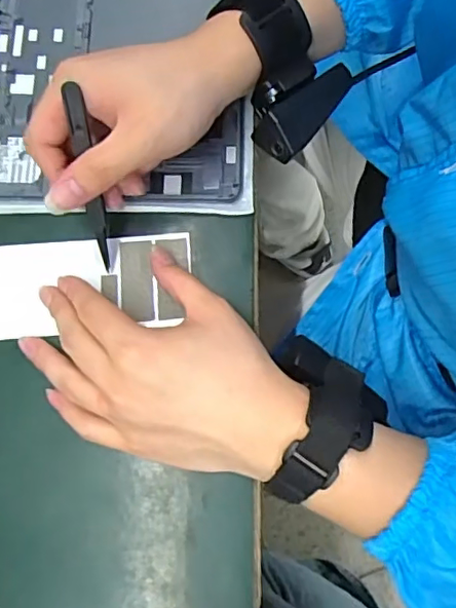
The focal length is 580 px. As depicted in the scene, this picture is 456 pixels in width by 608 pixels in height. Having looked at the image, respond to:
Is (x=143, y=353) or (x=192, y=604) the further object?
(x=192, y=604)

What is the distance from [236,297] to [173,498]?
0.393 feet

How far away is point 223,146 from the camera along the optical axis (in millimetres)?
361

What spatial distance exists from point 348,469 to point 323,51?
0.25 metres

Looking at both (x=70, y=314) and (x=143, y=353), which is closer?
(x=143, y=353)

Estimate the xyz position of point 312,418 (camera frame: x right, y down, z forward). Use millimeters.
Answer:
(44, 56, 294)

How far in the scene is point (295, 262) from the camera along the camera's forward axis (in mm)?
1000

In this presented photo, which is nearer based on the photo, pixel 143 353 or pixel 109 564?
pixel 143 353

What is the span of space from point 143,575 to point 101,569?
0.02 metres

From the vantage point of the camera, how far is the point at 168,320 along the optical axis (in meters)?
0.35

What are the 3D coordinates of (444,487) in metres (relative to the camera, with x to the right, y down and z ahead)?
(0.109, 0.089, 0.289)

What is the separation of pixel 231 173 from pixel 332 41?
4.07 inches

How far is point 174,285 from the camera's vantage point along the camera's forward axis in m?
0.33

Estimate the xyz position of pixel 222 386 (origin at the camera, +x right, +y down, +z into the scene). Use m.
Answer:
(-0.001, 0.040, 0.299)

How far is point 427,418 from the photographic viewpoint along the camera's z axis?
1.416ft

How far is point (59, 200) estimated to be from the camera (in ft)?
0.98

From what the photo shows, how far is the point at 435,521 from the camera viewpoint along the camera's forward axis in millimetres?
286

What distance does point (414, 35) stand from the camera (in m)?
0.36

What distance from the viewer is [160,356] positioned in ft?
0.98

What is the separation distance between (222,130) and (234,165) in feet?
0.08

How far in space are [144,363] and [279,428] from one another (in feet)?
0.25
